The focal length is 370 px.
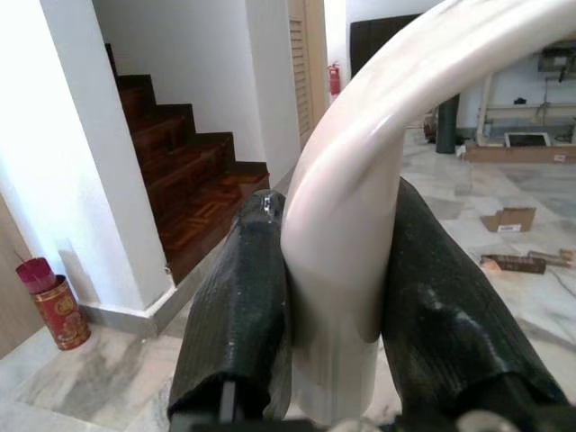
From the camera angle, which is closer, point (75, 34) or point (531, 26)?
point (531, 26)

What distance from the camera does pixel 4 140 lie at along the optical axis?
1.001m

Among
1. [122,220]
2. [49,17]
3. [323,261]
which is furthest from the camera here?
[122,220]

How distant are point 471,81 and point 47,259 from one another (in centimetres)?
140.8

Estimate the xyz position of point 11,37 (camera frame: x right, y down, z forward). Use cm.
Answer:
(-64.8, -40.3, 84.6)

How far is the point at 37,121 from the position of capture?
3.032 feet

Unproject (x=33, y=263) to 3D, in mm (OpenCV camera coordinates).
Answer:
(-749, 155, 1056)

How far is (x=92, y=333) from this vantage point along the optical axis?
3.913 feet

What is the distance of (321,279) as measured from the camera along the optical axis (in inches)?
2.45

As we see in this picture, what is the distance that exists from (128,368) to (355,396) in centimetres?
115.3

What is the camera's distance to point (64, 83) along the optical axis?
849 millimetres

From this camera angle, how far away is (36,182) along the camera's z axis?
1.030 m

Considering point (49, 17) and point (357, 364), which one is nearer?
point (357, 364)

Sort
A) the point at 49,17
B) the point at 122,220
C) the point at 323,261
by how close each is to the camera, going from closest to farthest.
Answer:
the point at 323,261 → the point at 49,17 → the point at 122,220

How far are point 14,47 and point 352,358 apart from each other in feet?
3.610

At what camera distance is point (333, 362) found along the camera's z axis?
7.6 centimetres

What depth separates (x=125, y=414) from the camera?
918 millimetres

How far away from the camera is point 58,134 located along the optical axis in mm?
917

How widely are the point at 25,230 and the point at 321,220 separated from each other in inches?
54.96

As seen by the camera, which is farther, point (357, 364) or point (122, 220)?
point (122, 220)

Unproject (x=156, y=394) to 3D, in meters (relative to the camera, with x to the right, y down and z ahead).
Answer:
(-0.354, 0.491, 0.959)

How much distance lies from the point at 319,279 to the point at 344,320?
12mm
